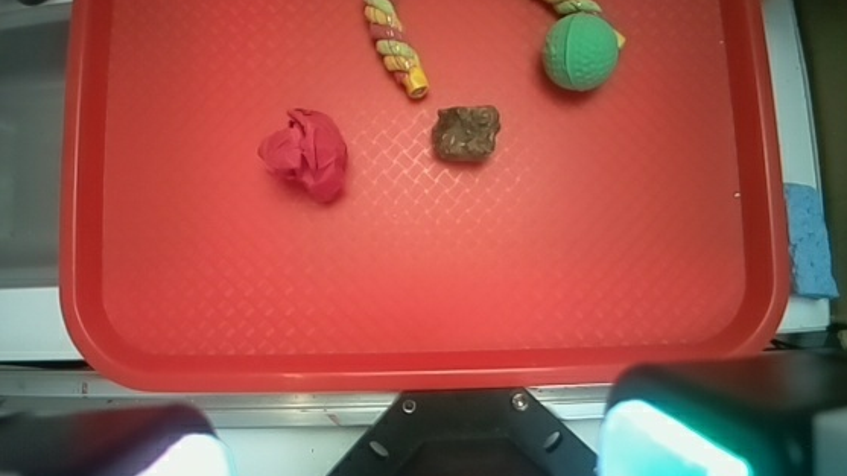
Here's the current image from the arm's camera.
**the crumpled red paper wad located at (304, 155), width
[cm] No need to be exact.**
about 4 centimeters

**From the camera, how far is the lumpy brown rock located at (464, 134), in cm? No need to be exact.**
about 27 centimeters

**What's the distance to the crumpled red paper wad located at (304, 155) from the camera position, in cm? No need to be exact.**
about 26 centimeters

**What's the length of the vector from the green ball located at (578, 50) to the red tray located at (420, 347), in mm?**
about 182 millimeters

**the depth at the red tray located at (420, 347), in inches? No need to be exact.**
about 11 inches

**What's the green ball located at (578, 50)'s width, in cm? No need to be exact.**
about 4 centimeters

